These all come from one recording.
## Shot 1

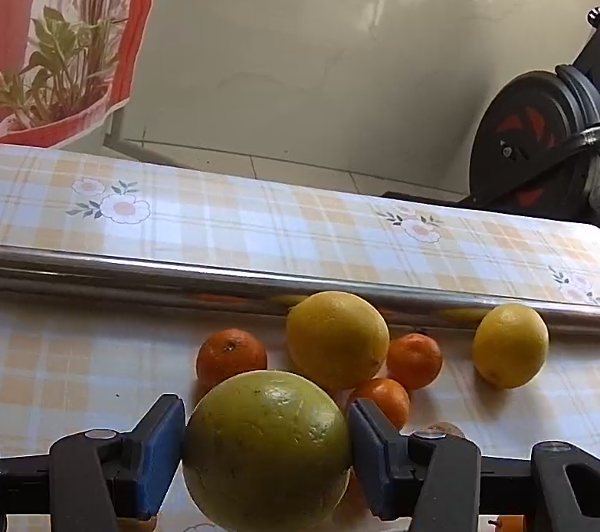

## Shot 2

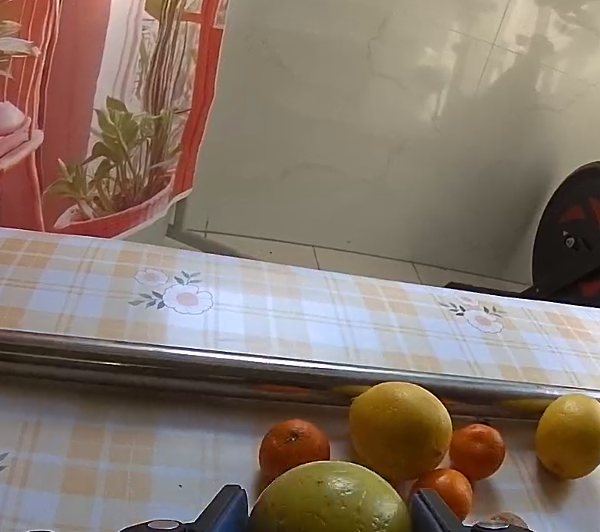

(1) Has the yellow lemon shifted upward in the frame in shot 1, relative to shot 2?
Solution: Yes.
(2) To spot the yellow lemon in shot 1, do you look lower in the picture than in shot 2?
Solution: No.
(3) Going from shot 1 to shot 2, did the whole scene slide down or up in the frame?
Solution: Down.
